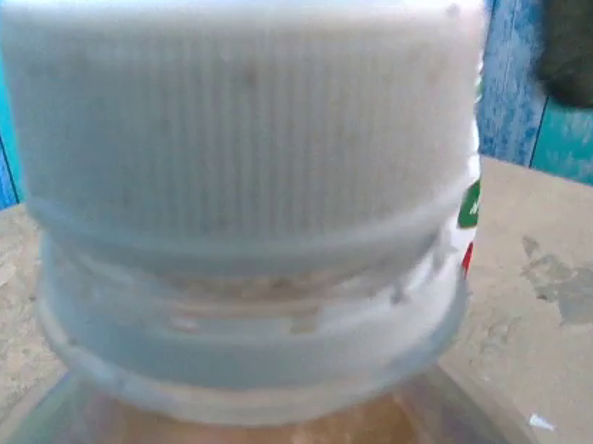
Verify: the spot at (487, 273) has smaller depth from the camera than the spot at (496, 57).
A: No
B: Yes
B
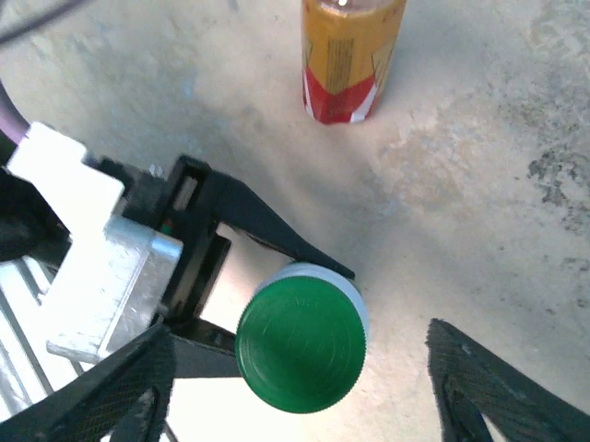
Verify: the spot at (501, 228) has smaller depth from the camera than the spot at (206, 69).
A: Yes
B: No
A
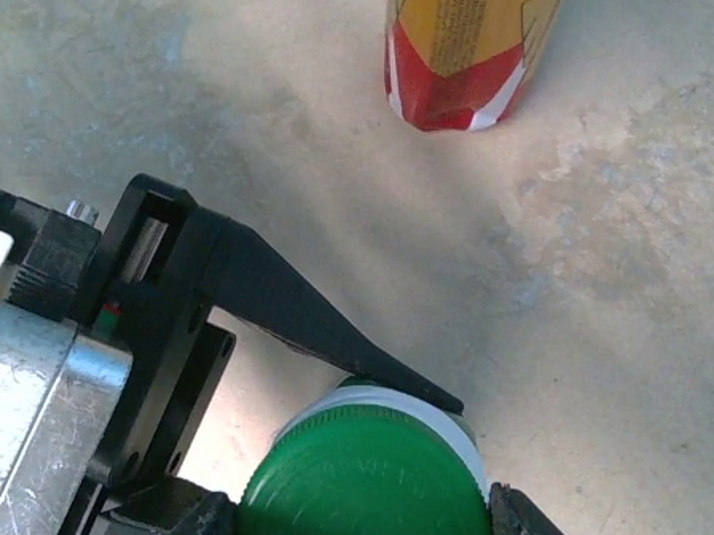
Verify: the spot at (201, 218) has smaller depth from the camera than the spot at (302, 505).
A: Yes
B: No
B
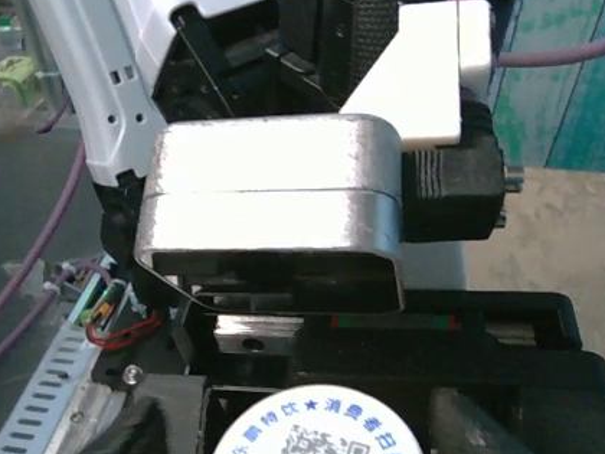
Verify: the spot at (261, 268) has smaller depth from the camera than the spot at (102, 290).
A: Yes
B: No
A
